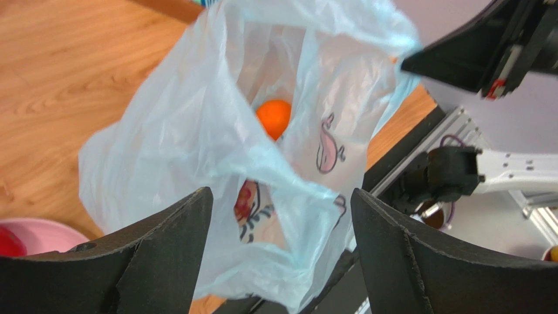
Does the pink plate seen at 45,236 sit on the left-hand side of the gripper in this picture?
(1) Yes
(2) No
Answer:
(1)
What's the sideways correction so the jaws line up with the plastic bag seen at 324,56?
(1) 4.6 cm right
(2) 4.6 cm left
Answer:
(1)
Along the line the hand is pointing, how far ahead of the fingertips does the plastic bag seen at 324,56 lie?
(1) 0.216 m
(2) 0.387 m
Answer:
(1)
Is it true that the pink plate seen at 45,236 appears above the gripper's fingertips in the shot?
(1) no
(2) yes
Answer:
(1)
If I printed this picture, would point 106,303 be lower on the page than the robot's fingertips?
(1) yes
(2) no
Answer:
(1)
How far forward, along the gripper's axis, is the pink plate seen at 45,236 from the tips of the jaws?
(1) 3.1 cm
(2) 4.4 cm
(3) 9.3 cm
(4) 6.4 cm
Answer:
(4)
